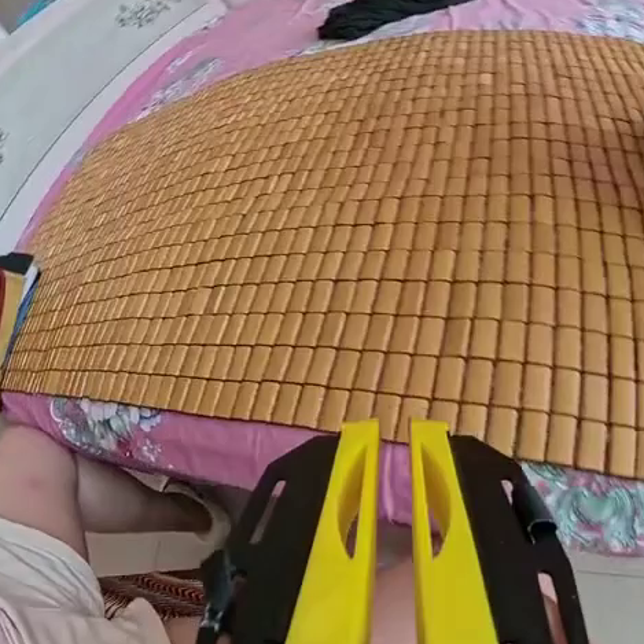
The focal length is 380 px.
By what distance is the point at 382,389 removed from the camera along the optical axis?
33.3cm

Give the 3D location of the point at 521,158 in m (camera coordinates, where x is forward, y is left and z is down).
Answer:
(0.421, -0.229, -0.213)

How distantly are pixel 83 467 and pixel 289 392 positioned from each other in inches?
21.36

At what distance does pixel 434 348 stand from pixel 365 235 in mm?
171

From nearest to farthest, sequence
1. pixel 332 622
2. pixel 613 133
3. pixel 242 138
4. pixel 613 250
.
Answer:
pixel 332 622
pixel 613 250
pixel 613 133
pixel 242 138

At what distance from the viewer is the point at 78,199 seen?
0.970m

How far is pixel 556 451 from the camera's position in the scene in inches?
9.72

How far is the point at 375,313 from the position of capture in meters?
0.381

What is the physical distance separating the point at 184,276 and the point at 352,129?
1.084ft

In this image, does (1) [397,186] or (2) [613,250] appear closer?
(2) [613,250]

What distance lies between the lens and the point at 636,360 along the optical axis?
0.840 feet

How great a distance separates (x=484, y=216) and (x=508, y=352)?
6.62 inches

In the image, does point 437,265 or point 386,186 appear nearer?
point 437,265

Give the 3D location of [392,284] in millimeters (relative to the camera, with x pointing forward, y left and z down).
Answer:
(390, -69, -39)

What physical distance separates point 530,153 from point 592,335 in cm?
26.7

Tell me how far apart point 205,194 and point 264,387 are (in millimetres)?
403

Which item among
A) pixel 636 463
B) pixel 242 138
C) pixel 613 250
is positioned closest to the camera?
pixel 636 463

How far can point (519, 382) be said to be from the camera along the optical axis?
0.287 meters

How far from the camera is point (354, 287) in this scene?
410 millimetres

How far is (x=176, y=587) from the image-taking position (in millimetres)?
492

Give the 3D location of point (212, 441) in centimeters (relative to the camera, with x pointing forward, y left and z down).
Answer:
(39.7, 12.2, 12.2)

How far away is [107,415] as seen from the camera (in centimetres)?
49.2
